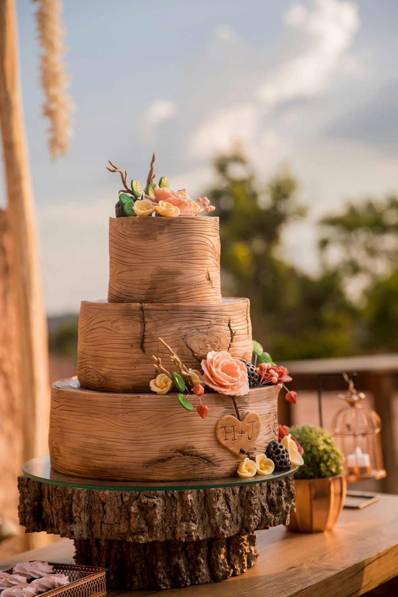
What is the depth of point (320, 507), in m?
2.566
